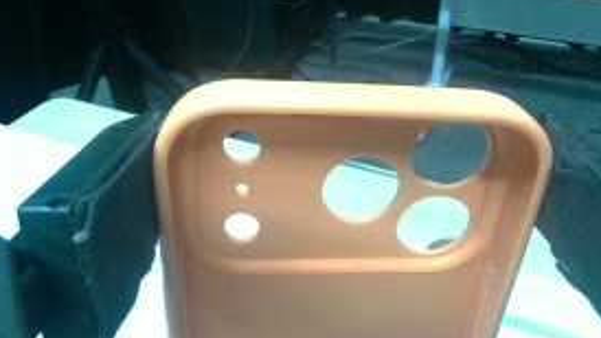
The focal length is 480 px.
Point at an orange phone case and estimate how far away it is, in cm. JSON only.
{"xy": [308, 297], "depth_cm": 9.8}
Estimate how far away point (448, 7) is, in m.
1.60
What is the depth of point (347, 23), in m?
2.29
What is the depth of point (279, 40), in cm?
178.9
